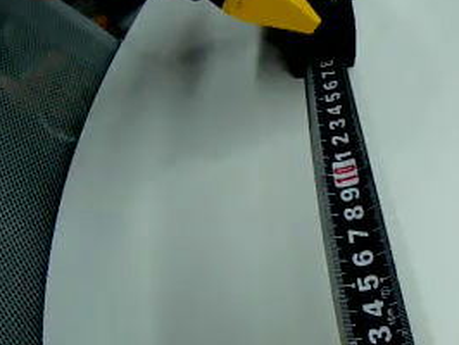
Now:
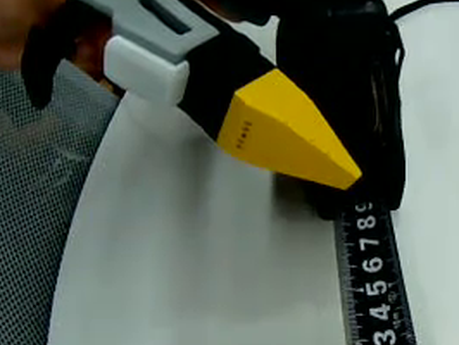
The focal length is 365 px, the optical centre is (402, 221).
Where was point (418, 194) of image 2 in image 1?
[375, 57]
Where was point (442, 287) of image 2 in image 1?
[394, 110]
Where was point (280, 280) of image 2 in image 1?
[267, 121]
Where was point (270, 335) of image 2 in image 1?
[258, 158]
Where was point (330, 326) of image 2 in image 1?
[306, 144]
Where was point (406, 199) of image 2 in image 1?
[365, 61]
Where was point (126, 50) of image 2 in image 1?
out of view
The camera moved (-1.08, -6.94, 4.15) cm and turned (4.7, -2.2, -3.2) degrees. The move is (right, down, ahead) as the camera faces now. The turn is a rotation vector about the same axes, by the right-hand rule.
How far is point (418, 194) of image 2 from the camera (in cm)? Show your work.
Same point in image 1: (375, 57)
Lens distortion: too large to triangulate
Estimated depth ~ 17.1 cm
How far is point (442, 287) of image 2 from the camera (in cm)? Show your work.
Same point in image 1: (394, 110)
Lens distortion: small
With the camera's turn undone = (394, 110) rotated by (-4.7, 2.2, 3.2) degrees = (413, 142)
Shift in y = 142 - 287 = -145 px
Pixels from centre = 142 - 221 = -79 px
Depth = (focal length * move down - pixels from centre * move ahead) / shift = (365 * (-6.94) - (-79) * 4.15) / (-145) = (-2533.1 - (-327.85)) / (-145) = -2205.25 / (-145) = 15.2 cm
